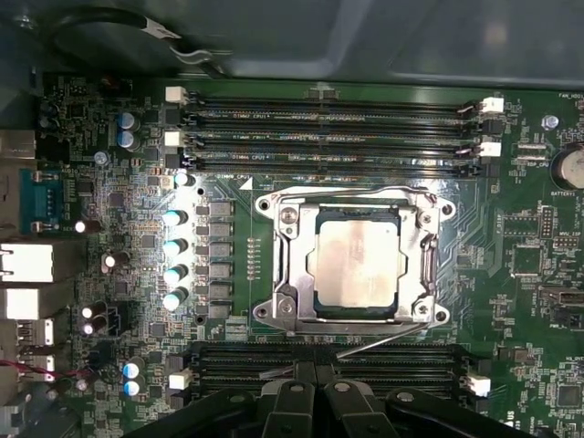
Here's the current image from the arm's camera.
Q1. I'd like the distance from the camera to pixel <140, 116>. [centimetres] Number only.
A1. 18.2

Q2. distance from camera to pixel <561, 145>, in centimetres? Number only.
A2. 18.8

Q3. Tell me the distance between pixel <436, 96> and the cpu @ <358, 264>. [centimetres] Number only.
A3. 9.5

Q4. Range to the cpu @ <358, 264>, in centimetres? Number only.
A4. 18.1

